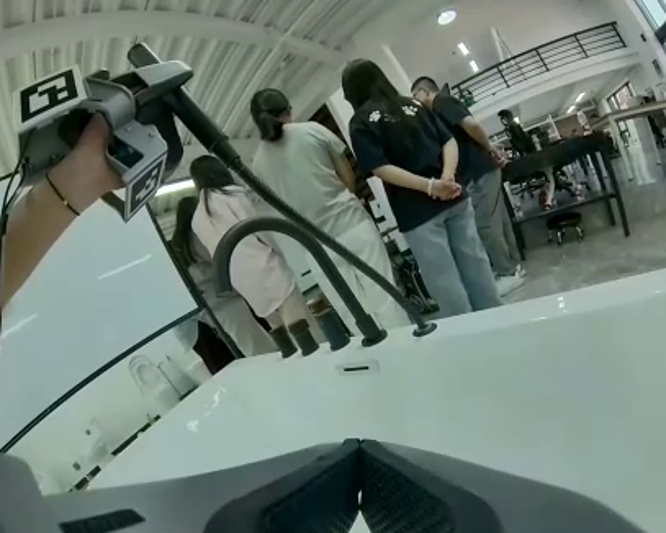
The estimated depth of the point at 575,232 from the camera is 164.7 cm.
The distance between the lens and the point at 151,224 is 95.5 cm.
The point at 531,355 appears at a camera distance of 24.7 cm.
